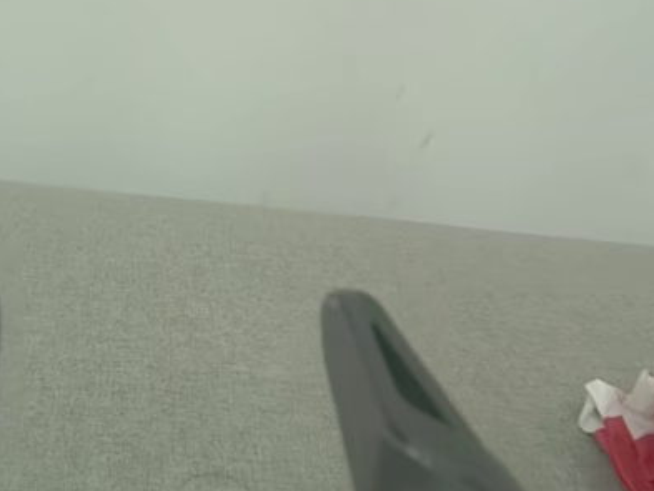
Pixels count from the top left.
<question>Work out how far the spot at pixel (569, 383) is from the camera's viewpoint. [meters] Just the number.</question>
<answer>0.365</answer>
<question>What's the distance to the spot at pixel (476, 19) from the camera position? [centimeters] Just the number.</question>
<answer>66.2</answer>
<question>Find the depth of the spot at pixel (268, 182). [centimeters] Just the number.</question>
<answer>67.8</answer>
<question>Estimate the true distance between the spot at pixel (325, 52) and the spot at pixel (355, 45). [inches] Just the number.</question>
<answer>0.9</answer>
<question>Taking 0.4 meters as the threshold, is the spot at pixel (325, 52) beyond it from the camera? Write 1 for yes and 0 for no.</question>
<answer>1</answer>
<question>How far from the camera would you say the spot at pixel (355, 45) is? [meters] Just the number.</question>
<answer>0.647</answer>
